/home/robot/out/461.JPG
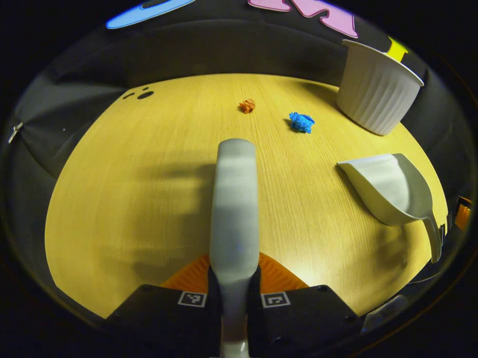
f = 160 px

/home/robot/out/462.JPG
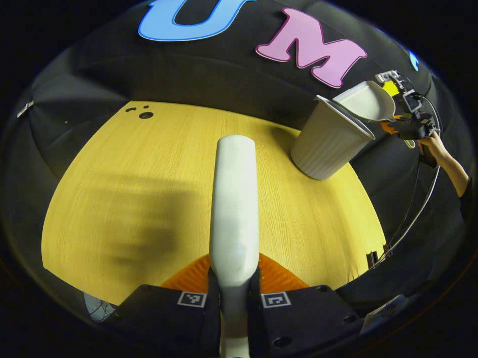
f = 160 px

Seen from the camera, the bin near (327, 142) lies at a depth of 38.5cm.
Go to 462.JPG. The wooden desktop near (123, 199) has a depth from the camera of 26.5cm.
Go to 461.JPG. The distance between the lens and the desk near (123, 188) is 18.1cm.
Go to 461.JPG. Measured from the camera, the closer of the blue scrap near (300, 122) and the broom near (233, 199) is the broom.
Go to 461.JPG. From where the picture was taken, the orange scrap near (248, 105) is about 27.8cm away.
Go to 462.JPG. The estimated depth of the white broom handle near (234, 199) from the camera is 12.1cm.
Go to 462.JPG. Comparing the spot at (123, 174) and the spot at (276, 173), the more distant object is the spot at (276, 173).
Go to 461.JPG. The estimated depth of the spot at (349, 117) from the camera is 30.8cm.
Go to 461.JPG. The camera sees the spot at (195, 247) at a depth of 14.8cm.
